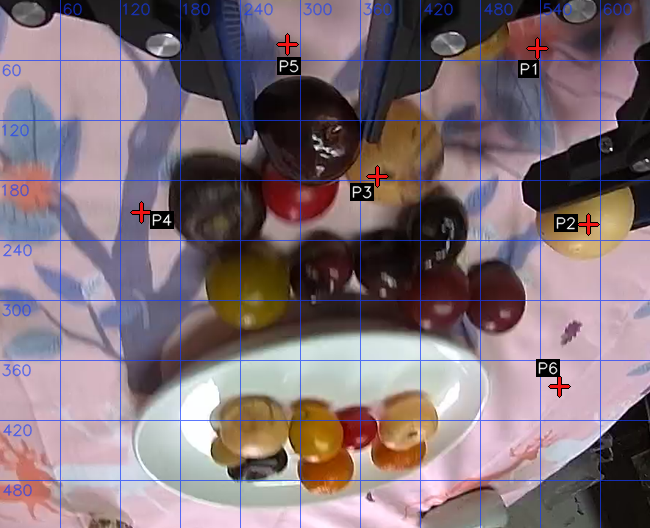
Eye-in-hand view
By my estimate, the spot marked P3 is 170 millimetres from the camera.
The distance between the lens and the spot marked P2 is 139 millimetres.
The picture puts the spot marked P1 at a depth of 170 millimetres.
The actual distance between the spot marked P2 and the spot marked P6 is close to 341 millimetres.
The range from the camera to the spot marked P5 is 158 millimetres.
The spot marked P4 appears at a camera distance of 191 millimetres.
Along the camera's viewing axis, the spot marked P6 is 412 millimetres out.
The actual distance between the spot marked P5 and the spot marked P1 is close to 111 millimetres.
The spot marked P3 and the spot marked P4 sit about 105 millimetres from each other.
